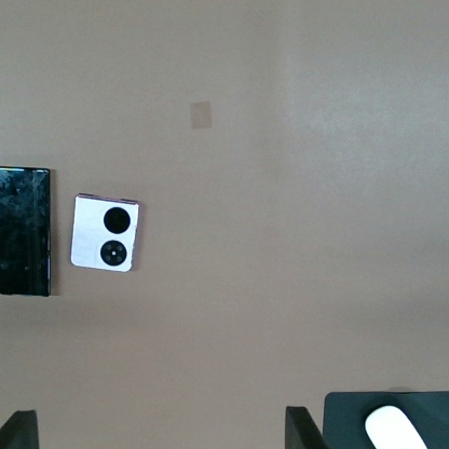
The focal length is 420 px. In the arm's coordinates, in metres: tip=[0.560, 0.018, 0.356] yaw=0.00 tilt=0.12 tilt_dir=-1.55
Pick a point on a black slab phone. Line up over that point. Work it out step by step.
Black slab phone: pixel (19, 189)
Spot straight below the gripper: (180, 247)
Error right in the picture ≈ -0.189 m
Error up in the picture ≈ 0.076 m
Picture right, in the arm's axes = (cos(yaw), sin(yaw)) = (cos(0.00), sin(0.00)) = (1.000, 0.000)
Picture up, in the arm's axes = (-sin(yaw), cos(yaw)) = (0.000, 1.000)
Move = error right × picture right + error up × picture up = -0.189 × (1.000, 0.000) + 0.076 × (0.000, 1.000) = (-0.189, 0.076) m
New position = tip + move = (0.560, 0.018) + (-0.189, 0.076) = (0.371, 0.094) m
Length of the move = √((-0.189)² + 0.076²) = 0.204 m
Lined up already (within 0.02 m)? 0.204 ≥ 0.02, so no
